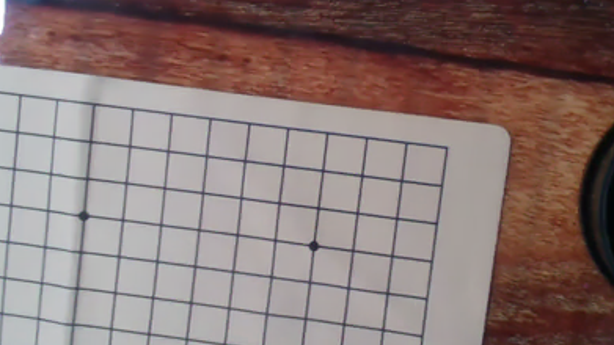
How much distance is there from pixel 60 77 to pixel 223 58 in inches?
3.94

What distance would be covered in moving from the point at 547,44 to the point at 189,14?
20.9cm

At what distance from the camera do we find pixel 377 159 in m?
0.416

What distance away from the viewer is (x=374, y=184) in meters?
0.417

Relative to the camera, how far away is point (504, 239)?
0.409 m

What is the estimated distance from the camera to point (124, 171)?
43.8cm

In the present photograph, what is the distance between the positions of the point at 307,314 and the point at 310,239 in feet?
0.151

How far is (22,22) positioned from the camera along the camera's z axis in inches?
17.42

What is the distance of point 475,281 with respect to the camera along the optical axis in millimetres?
412

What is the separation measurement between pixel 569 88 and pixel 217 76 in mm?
205

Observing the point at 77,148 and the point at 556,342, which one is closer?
the point at 556,342

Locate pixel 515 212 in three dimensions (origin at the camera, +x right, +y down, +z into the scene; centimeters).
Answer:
(12.2, 2.3, 40.8)

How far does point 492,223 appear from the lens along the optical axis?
40.9cm

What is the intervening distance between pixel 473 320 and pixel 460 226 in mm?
57

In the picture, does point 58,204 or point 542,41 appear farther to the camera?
point 58,204

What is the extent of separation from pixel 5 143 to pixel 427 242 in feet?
0.865

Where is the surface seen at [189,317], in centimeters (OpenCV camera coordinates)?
(-7.2, 8.9, 43.6)

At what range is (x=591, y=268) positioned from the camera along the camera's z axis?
0.402m

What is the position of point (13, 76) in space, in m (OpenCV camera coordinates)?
(-0.177, -0.058, 0.444)

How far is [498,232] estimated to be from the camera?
0.410 metres
